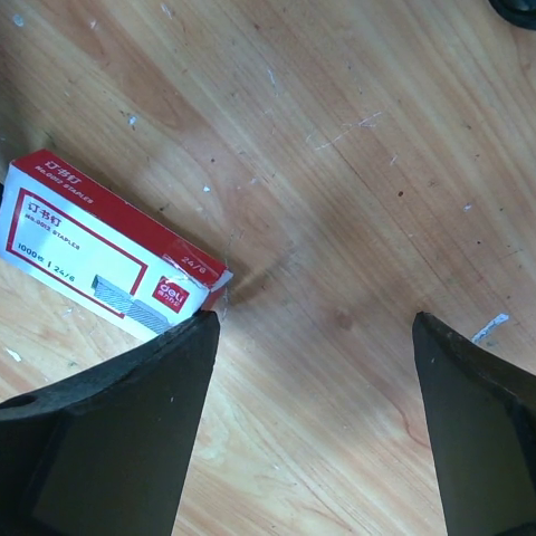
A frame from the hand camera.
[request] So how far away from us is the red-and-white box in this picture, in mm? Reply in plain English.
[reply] Along the camera's viewing axis, the red-and-white box is 132 millimetres out.
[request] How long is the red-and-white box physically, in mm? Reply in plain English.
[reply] Physically, the red-and-white box is about 66 millimetres in length.
